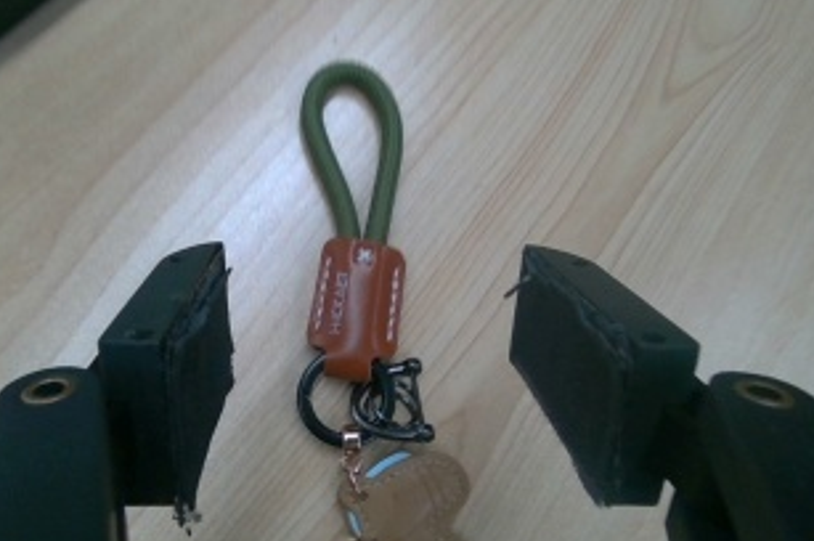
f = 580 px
**Tell me how wide the brown leather tag at (359, 293) is.**
1.0 in

**Please estimate the real-world length of the brown leather tag at (359, 293), taking its longest visible dimension.
(1) 0.7 in
(2) 7.5 in
(3) 1.6 in
(4) 3.4 in**
3

